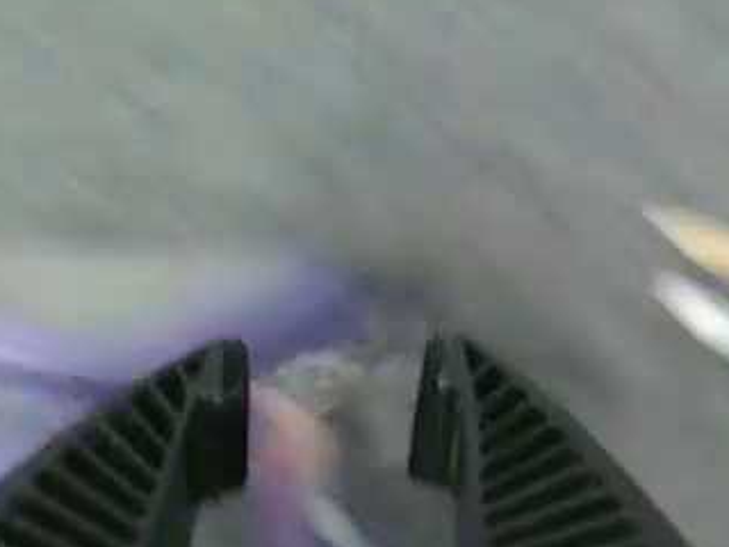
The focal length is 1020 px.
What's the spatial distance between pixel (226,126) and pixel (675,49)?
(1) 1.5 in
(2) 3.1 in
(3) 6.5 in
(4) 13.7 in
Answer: 3
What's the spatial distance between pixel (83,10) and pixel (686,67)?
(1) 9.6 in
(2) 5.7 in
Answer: 1
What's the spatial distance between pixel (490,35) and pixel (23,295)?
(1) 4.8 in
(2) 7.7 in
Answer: 2
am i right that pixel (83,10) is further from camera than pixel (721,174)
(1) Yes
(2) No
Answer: 1
